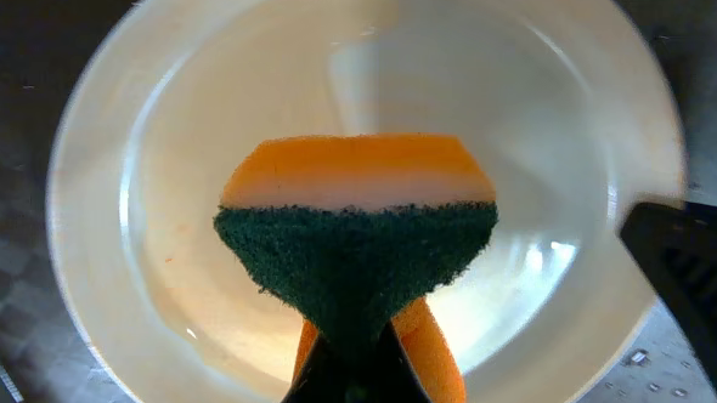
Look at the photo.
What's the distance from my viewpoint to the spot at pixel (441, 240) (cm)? It's roughly 7 cm from the lens.
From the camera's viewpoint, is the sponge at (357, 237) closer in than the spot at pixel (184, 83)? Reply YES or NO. YES
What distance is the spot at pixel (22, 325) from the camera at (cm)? Approximately 14 cm.
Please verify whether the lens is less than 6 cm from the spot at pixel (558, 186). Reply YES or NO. NO
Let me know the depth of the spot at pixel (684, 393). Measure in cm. 18 cm from the camera.
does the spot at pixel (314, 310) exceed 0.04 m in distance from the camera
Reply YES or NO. YES
